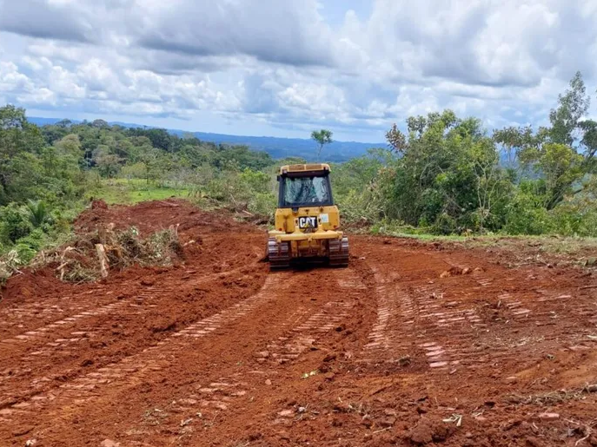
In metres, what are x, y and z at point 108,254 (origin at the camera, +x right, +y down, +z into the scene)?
(-3.92, 0.64, 10.70)

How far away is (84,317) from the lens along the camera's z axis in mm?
7166

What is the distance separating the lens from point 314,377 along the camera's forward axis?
4903 millimetres

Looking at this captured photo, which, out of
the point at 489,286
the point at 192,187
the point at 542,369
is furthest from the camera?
the point at 192,187

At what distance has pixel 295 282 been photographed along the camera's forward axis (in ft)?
32.5

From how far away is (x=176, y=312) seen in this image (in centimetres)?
748

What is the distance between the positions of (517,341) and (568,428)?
2.10 meters

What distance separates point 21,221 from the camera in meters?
20.4

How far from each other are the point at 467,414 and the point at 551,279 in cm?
471

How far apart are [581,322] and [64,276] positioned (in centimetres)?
838

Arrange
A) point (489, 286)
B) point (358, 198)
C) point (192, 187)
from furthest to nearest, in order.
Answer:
point (192, 187), point (358, 198), point (489, 286)

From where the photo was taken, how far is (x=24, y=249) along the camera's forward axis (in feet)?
46.0

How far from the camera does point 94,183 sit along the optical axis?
36.8 m

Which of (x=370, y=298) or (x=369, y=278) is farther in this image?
(x=369, y=278)

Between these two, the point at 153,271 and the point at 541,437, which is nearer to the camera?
the point at 541,437

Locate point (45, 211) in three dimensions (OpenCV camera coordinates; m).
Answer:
(-10.64, -0.51, 21.83)

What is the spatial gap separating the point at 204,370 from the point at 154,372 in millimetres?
501

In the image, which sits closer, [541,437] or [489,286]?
[541,437]

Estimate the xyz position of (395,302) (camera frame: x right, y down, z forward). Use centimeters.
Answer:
(145, 118, 776)

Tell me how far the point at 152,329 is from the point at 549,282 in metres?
5.39

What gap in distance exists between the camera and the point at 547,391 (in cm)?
358

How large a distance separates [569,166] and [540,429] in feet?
67.2

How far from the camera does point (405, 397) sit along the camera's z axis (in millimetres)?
3864
